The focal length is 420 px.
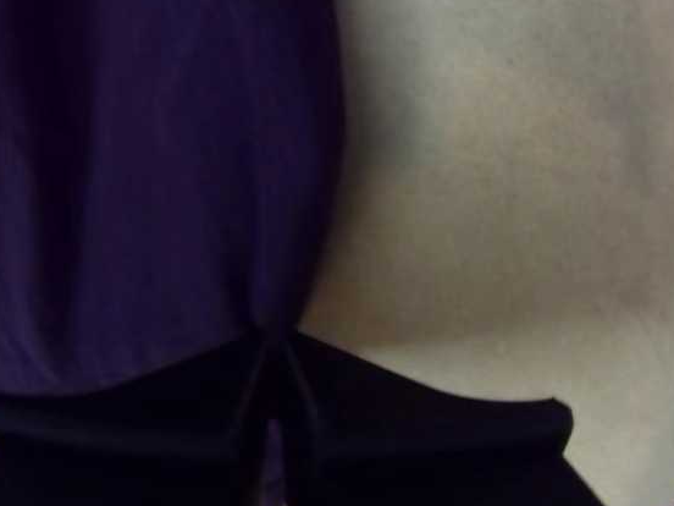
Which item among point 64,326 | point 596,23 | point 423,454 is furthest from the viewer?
point 64,326

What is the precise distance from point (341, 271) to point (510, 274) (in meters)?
0.041

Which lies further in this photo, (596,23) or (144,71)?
(144,71)

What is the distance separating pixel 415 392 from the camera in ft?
0.188

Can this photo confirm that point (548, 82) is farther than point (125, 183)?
No

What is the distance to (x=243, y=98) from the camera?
9.2 cm

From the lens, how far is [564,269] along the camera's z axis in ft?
0.289

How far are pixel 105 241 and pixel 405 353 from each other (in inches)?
3.83

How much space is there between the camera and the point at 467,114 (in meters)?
0.085

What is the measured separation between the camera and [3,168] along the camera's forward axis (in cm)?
11.8

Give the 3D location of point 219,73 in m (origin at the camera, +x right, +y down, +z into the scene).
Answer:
(-0.028, -0.043, 0.091)

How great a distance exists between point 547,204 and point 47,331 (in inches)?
6.96

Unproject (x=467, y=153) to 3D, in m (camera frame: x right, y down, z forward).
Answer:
(0.029, -0.021, 0.088)

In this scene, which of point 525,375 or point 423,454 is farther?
point 525,375

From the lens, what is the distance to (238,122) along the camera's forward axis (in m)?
0.094

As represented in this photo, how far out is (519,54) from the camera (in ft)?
0.254

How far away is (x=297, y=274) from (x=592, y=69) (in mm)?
85

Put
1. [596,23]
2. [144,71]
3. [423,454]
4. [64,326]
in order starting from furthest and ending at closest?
1. [64,326]
2. [144,71]
3. [596,23]
4. [423,454]

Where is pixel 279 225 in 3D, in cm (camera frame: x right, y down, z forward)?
(-1.4, -0.6, 9.8)

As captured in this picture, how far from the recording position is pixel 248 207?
0.101 m

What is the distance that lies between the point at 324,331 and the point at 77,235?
0.294ft

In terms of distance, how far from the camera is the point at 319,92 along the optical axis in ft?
0.288

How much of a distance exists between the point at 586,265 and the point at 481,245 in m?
0.027
